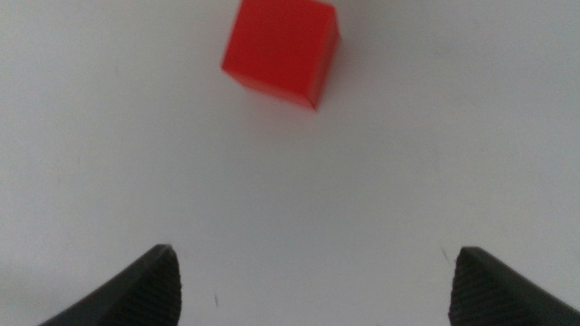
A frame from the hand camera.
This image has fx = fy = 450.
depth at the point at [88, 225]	299 mm
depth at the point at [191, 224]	290 mm
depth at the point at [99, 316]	81 mm
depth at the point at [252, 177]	286 mm
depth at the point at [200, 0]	298 mm
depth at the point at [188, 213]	290 mm
